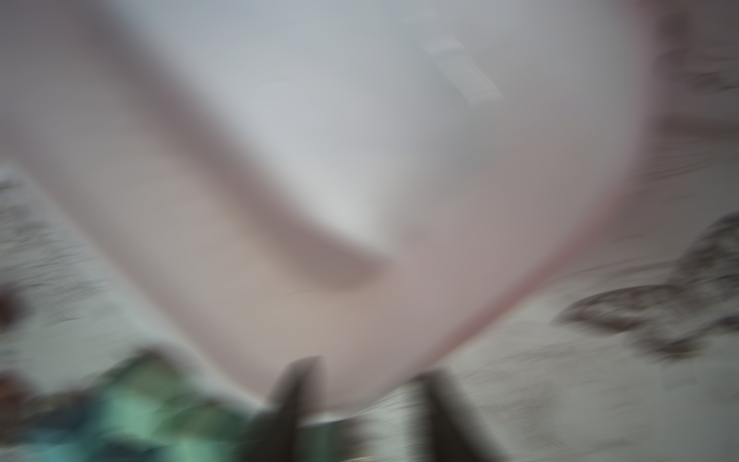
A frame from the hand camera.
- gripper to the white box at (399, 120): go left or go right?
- right
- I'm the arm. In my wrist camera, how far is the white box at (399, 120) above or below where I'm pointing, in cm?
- 7.5 centimeters up
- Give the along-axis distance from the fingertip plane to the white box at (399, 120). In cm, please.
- 7.4 centimeters
